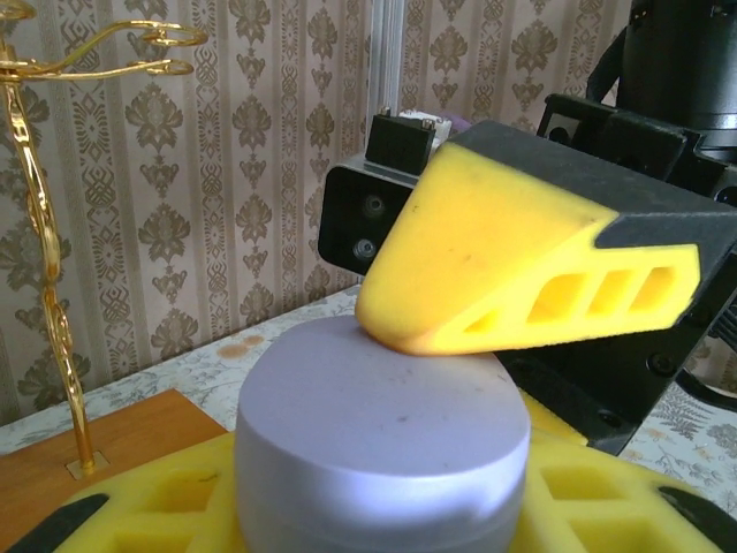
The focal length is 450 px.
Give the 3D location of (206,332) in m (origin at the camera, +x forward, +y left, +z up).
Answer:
(0.633, 0.235, -0.078)

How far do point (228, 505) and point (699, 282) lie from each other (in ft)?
0.289

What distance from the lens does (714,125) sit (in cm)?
14.9

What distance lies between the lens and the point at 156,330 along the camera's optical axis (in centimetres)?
56.7

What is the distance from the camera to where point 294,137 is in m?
0.689

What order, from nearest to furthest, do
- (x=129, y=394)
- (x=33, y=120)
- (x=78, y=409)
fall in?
1. (x=78, y=409)
2. (x=33, y=120)
3. (x=129, y=394)

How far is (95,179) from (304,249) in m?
0.350

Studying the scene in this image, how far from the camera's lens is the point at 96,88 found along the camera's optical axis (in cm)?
45.3

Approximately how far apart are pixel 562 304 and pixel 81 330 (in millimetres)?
549

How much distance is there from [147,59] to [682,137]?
1.773 feet

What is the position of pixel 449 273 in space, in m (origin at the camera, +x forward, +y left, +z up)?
(0.068, -0.012, 0.001)

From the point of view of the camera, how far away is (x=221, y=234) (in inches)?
24.38

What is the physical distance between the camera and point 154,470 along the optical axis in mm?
69

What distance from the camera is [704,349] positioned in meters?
0.629

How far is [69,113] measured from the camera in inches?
17.28

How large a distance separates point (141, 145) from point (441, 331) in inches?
21.18

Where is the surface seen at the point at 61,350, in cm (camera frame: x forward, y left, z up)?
(34.2, 24.0, -5.7)

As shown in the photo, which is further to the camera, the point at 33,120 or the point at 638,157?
the point at 33,120

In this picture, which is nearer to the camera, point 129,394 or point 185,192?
point 129,394

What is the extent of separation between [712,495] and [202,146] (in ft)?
2.149

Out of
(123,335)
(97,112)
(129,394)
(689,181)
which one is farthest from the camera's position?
(123,335)

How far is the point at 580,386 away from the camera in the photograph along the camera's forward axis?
13.0 cm

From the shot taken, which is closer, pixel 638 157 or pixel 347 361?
pixel 347 361
